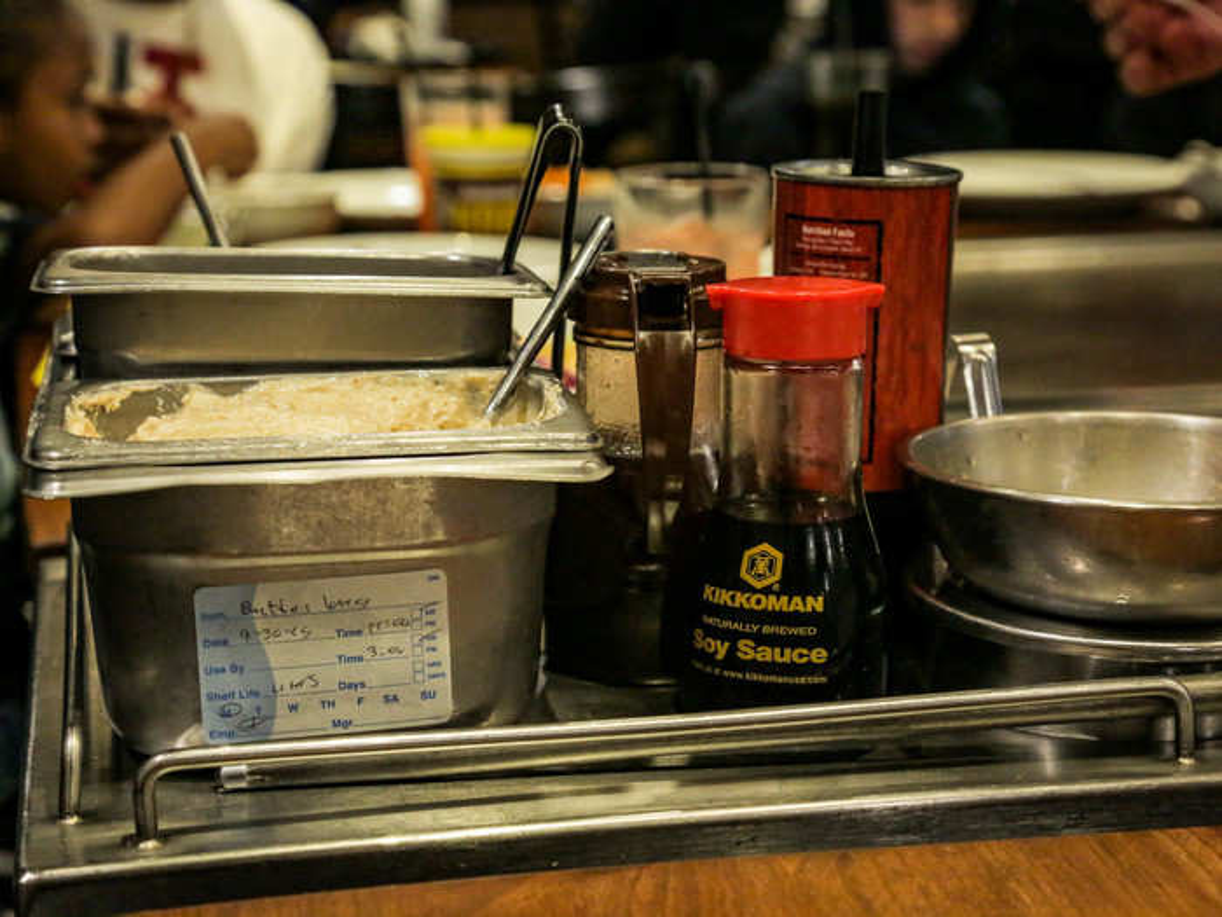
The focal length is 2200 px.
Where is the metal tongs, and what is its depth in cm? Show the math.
Position in the image: (529, 194)
Opposite edges: (557, 103), (557, 376)
Apparent span = 376 − 103 = 273 px
Real span ≈ 9.2 cm
Distance from the camera = focal length × real span ÷ apparent span = 2200 × 9.2 ÷ 273 = 74.1 cm
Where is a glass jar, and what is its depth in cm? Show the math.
Position in the image: (646, 458)
Opposite edges: (601, 678), (667, 252)
Apparent span = √((667 − 601)² + (678 − 252)²) = 431 px
Real span ≈ 14.4 cm
Distance from the camera = focal length × real span ÷ apparent span = 2200 × 14.4 ÷ 431 = 73.5 cm
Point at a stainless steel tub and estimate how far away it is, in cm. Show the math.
Position in the image: (309, 575)
Opposite edges: (89, 596), (540, 565)
Apparent span = √((540 − 89)² + (596 − 565)²) = 452 px
Real span ≈ 13.6 cm
Distance from the camera = focal length × real span ÷ apparent span = 2200 × 13.6 ÷ 452 = 66.2 cm
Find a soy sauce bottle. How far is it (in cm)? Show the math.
Position in the image: (788, 507)
Opposite edges: (774, 703), (802, 276)
Apparent span = √((802 − 774)² + (703 − 276)²) = 428 px
Real span ≈ 13.5 cm
Distance from the camera = focal length × real span ÷ apparent span = 2200 × 13.5 ÷ 428 = 69.4 cm
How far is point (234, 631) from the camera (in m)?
0.66
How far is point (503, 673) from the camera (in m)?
0.69
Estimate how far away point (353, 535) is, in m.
0.65
